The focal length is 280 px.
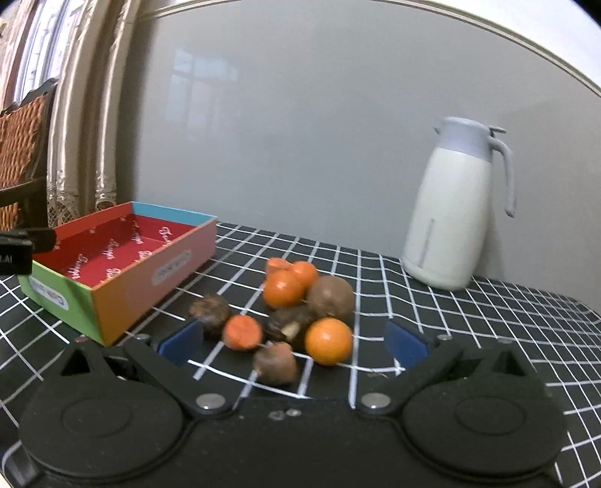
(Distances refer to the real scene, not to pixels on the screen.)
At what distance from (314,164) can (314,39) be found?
0.27m

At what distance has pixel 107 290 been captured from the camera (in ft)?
0.61

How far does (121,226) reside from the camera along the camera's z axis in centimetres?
38.9

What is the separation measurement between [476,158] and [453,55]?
0.26 metres

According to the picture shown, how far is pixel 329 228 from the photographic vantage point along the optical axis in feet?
1.82

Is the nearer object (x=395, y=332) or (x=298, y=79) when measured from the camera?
(x=395, y=332)

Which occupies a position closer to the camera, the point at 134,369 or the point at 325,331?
the point at 134,369

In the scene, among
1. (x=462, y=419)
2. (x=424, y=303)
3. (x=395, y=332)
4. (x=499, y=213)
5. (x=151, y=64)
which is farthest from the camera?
(x=151, y=64)

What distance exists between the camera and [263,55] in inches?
18.72

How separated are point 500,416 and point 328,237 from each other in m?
0.53

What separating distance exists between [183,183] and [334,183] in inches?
13.79

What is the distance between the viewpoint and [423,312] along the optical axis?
33.0 centimetres

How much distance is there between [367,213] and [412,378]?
1.609 ft

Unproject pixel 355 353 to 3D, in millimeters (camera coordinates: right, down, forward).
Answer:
(56, 93, 246)

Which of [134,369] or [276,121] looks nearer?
[134,369]

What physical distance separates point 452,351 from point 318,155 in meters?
0.50

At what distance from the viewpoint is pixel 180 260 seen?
0.982ft

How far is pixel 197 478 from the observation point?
0.110 feet

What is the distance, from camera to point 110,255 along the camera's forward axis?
34.3cm

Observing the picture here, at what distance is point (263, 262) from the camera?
0.41 metres

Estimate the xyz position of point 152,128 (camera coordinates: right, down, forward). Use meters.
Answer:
(-0.360, -0.316, 0.590)

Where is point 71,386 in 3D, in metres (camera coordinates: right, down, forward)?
(-0.057, 0.034, 0.048)

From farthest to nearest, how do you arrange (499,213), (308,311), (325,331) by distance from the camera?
(499,213) > (308,311) > (325,331)
